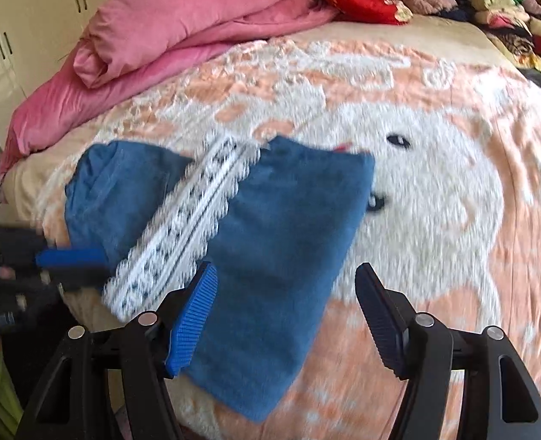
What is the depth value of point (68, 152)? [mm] 451
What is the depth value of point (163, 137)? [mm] 373
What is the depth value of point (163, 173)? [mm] 273
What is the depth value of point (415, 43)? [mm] 561
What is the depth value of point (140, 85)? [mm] 578
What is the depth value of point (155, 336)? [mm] 74
